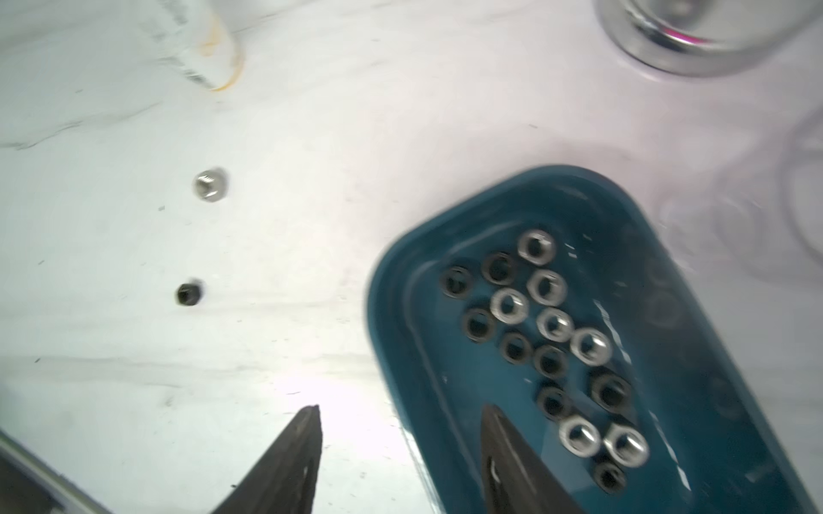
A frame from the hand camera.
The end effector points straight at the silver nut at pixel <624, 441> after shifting 14.6 centimetres right and 10.1 centimetres down.
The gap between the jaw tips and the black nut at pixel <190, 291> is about 25.7 centimetres.
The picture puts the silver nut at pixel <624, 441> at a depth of 19.3 centimetres.
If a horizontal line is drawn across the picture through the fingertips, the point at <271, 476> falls below it.
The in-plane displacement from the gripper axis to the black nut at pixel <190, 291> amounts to 19.7 centimetres left and 5.5 centimetres down.
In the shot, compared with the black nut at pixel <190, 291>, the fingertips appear lower.
